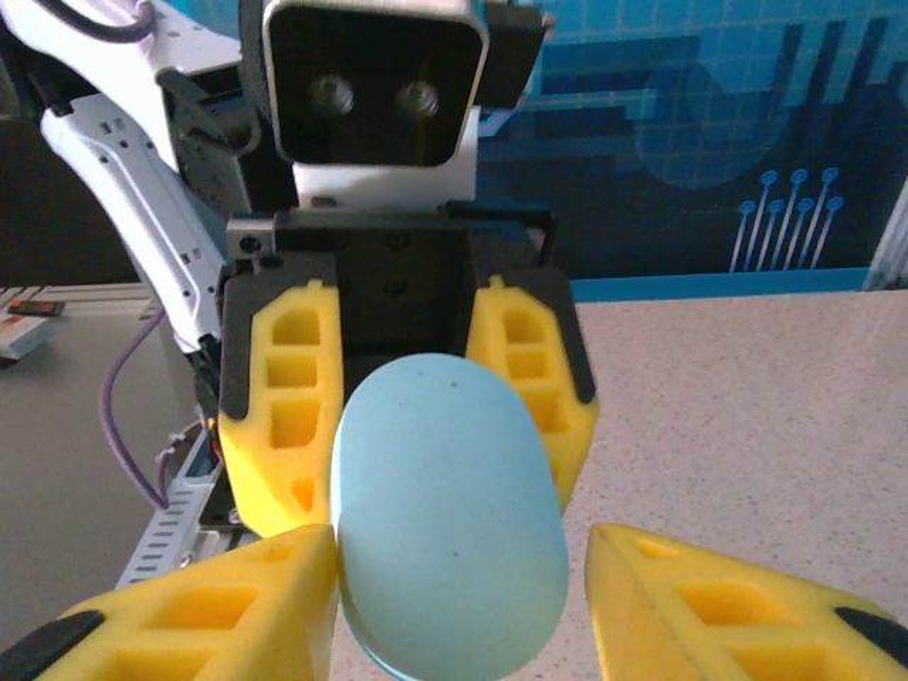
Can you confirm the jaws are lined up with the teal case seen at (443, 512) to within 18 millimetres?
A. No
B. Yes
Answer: B
